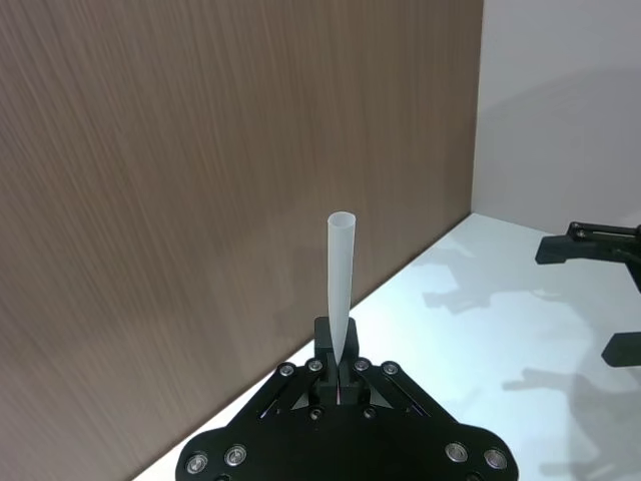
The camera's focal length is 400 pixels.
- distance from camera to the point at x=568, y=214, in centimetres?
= 65.9
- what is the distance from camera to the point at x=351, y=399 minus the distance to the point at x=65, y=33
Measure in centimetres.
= -10.7
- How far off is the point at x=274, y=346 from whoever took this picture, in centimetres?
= 49.8
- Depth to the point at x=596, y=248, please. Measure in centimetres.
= 28.7
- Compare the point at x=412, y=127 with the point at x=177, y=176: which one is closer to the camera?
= point at x=177, y=176
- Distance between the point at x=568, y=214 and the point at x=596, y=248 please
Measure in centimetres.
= 43.3
